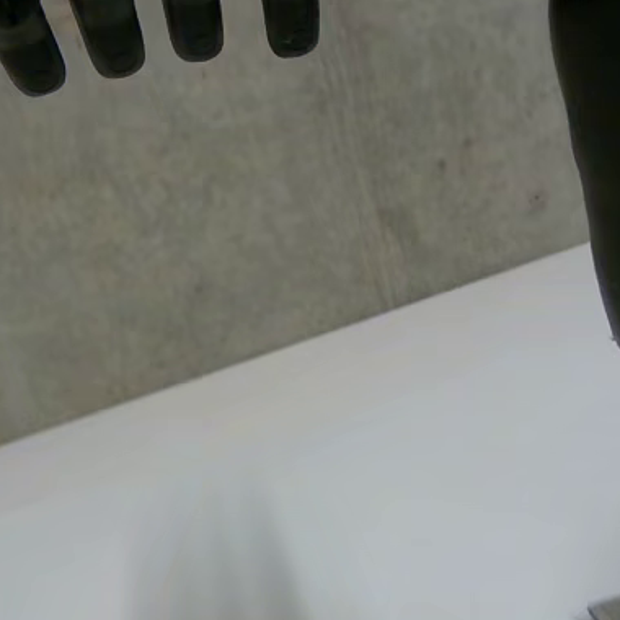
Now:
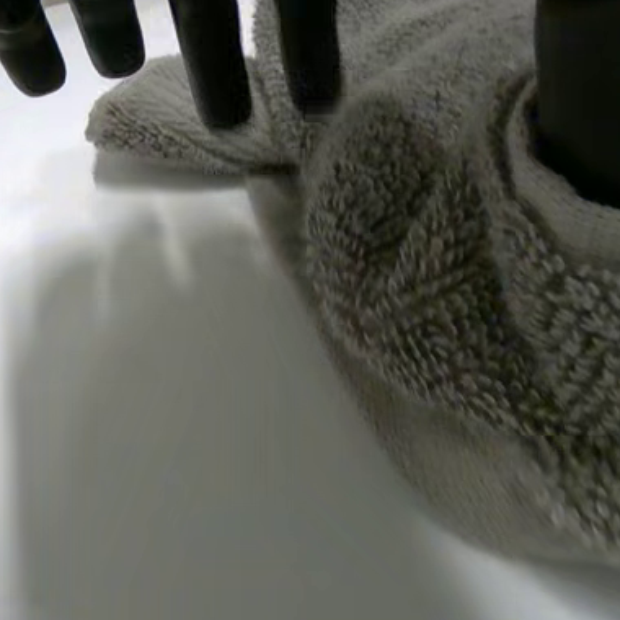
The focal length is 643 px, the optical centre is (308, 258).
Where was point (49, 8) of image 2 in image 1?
[335, 334]
